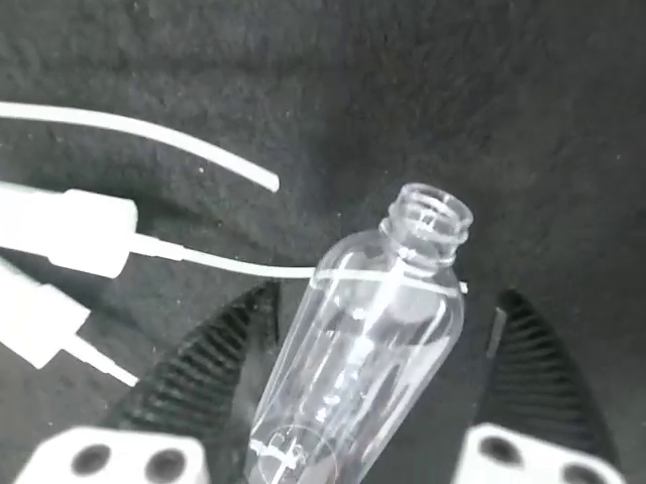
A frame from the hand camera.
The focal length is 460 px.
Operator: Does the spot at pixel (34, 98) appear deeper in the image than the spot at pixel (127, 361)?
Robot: No.
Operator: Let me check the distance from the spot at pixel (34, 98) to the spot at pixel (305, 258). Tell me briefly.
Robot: About 0.087 m, straight-line.
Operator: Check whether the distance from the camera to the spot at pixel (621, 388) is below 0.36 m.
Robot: Yes.
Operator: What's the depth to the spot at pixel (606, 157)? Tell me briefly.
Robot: It's 0.121 m away.
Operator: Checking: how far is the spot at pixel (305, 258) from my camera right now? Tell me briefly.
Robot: 0.141 m, roughly.
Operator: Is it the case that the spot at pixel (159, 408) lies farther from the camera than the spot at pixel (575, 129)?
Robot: No.
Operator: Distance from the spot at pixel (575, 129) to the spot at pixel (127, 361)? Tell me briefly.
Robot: I'd say 0.161 m.
